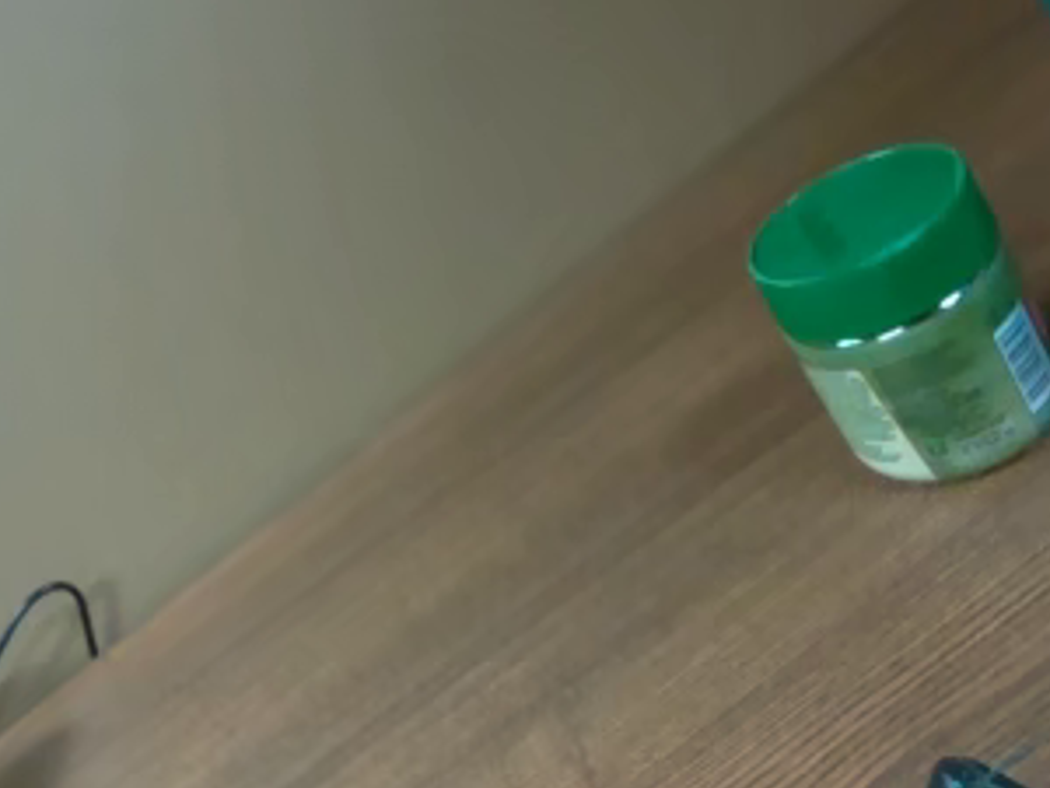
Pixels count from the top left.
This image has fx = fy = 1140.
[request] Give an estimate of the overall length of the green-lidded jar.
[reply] approximately 9.8 centimeters
